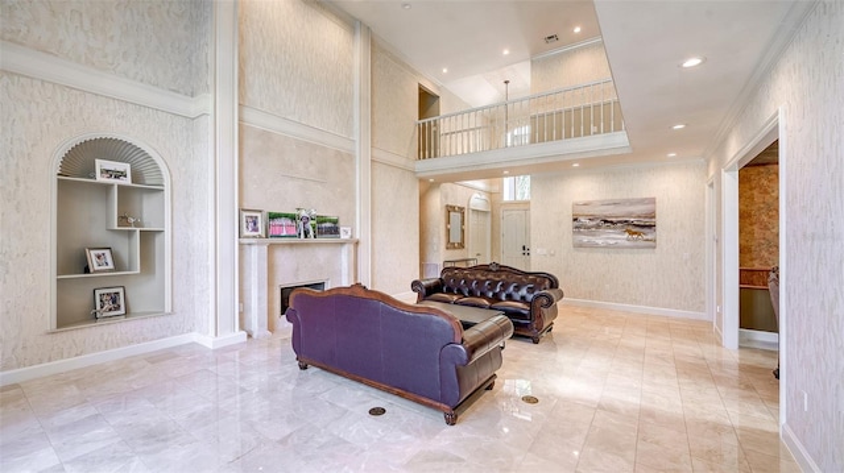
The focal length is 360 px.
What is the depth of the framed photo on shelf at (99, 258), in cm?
390.6
